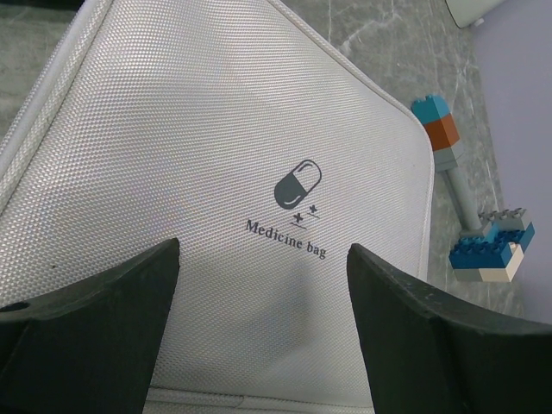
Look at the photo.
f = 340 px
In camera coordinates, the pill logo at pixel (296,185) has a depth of 7 inches.
